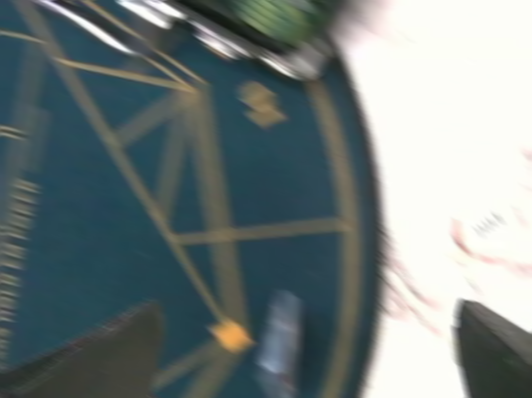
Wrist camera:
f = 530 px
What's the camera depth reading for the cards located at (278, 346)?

The camera is 330 millimeters from the cards located at (278, 346).

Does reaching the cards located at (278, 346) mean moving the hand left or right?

Left, no doubt.

